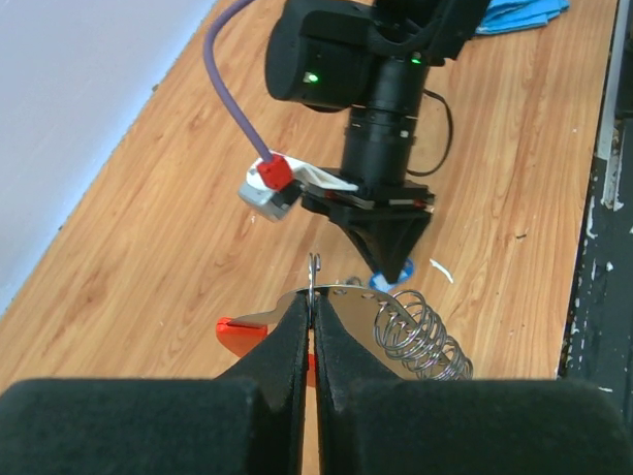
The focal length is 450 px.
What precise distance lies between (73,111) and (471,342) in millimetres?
694

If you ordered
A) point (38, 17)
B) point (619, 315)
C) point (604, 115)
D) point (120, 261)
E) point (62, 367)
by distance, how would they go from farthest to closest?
point (38, 17) > point (120, 261) > point (62, 367) > point (604, 115) > point (619, 315)

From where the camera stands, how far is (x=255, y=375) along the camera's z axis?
8.2 centimetres

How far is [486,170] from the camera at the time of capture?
46.8 centimetres

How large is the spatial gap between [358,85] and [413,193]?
0.101 metres

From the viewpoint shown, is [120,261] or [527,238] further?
[120,261]

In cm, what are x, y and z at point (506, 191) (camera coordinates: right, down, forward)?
(19.0, -4.6, 44.7)

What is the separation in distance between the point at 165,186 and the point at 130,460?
0.668 metres

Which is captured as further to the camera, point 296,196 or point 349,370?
point 296,196

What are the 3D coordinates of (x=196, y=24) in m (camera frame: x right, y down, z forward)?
(-0.246, -0.437, 0.915)

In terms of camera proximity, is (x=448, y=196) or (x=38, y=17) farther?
(x=38, y=17)

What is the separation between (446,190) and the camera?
0.474 metres

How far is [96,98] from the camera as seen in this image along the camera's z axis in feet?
2.473

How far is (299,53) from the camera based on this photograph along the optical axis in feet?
0.957

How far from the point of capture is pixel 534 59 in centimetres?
52.4

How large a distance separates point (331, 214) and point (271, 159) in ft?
0.212

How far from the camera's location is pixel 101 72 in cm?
75.5

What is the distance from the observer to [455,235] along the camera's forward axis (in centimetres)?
44.2

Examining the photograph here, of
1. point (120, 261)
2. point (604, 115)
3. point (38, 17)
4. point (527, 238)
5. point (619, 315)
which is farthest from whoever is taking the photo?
point (38, 17)

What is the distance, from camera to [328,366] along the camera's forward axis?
3.38 inches

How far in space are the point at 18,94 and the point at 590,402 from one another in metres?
0.800

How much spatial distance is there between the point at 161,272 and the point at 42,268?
238 millimetres

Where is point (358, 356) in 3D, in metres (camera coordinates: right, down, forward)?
(0.009, 0.025, 0.091)
